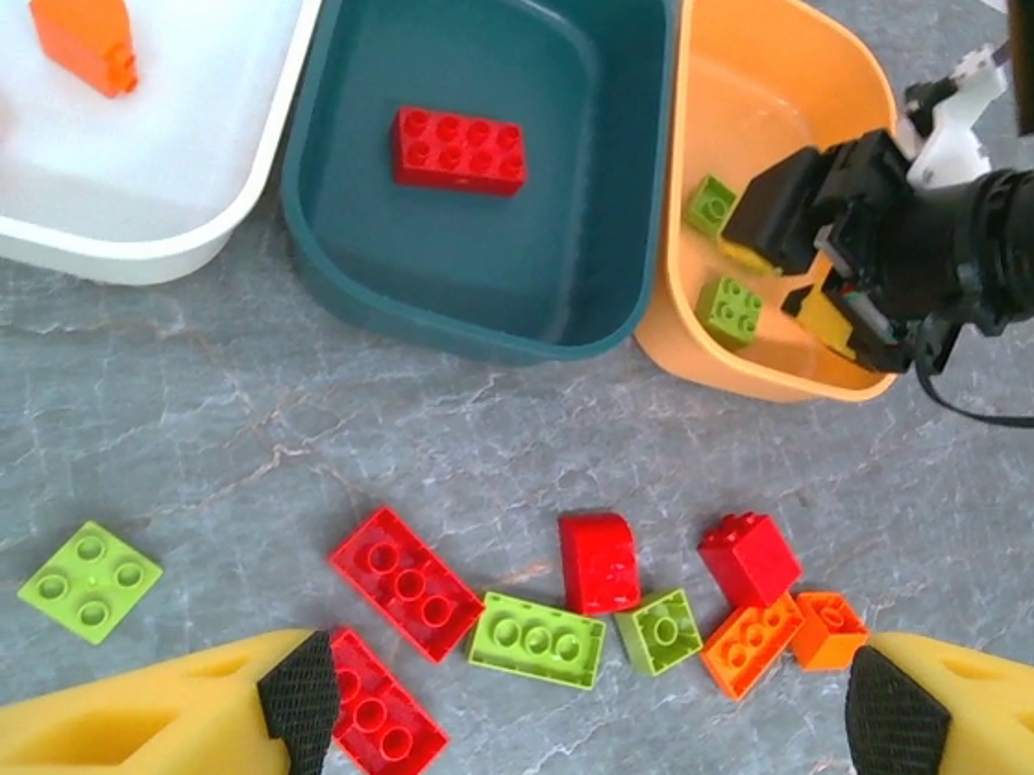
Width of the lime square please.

About 32 millimetres.

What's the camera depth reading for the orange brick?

Close to 280 millimetres.

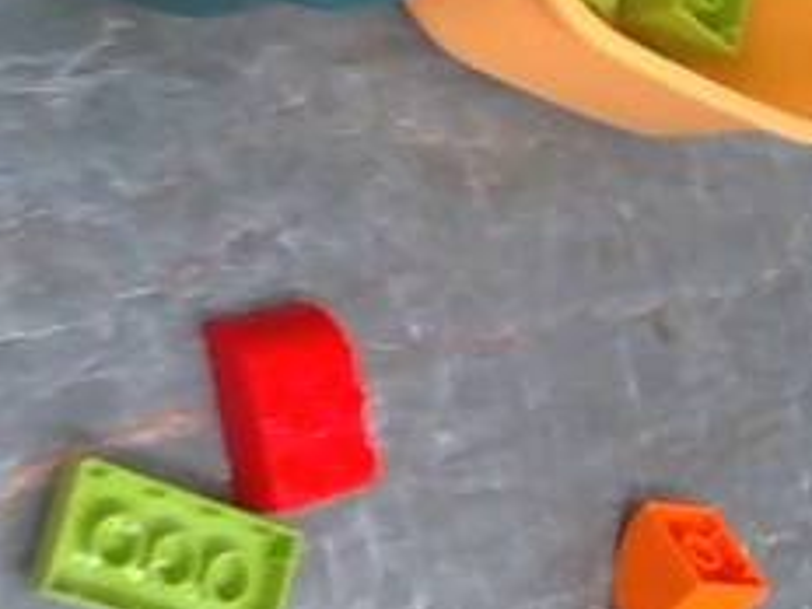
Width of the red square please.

About 37 millimetres.

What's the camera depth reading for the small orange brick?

Close to 394 millimetres.

